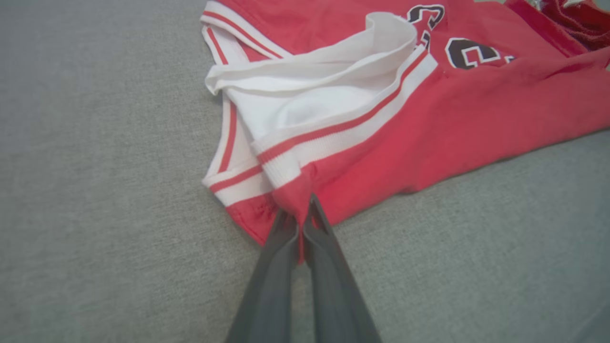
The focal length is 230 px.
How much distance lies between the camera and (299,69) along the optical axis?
0.449 feet

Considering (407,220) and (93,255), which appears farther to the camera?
(407,220)

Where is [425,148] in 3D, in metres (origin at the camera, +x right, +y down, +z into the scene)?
(0.071, -0.021, 0.135)

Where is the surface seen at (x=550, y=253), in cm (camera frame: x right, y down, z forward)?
(14.2, 4.0, 12.7)

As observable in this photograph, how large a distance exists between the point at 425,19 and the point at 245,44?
143mm

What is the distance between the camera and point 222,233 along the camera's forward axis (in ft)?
0.332

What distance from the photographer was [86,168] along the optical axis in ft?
0.347

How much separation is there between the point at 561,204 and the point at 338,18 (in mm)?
208

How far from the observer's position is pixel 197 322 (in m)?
0.085

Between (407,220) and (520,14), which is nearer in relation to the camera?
(407,220)

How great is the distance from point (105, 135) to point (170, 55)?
7.2 cm

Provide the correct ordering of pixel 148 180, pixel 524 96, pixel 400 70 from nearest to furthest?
pixel 148 180 < pixel 400 70 < pixel 524 96

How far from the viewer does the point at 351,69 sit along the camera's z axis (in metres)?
0.131

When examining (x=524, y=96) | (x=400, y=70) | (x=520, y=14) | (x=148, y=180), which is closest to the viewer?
(x=148, y=180)

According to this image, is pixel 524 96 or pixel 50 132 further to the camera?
pixel 524 96

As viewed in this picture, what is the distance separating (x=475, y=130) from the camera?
0.497ft

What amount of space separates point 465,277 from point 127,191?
166 millimetres

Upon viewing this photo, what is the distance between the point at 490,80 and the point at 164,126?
221mm

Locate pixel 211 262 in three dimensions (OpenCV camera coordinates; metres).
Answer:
(-0.038, 0.032, 0.095)

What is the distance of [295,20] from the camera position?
17.8cm

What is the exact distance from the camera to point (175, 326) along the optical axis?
85 millimetres

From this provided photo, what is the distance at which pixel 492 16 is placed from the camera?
0.240m
